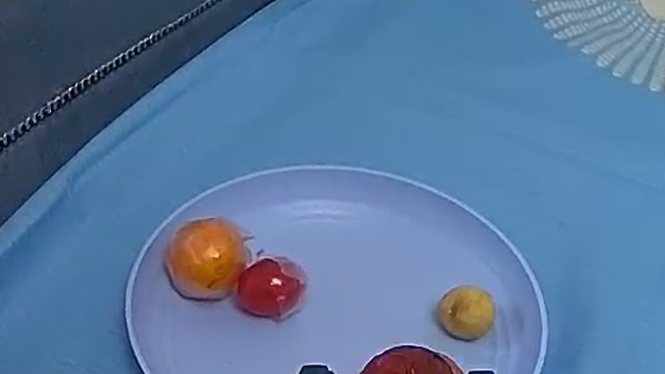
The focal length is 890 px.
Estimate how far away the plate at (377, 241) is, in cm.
43.7
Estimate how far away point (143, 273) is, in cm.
41.6
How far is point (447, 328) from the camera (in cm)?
43.0
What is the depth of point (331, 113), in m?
0.575
